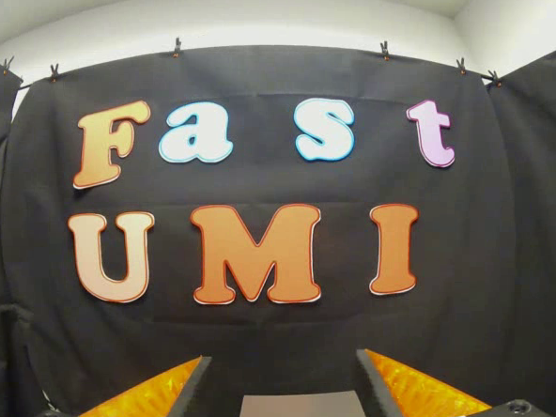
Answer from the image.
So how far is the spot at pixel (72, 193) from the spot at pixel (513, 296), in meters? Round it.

1.66 m.

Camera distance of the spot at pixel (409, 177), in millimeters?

953 mm.

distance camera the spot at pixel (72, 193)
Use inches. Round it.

35 in.

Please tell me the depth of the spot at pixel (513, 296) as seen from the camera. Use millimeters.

872 mm.

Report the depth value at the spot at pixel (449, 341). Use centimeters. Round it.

84 cm.

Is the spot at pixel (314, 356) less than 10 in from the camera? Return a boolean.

False

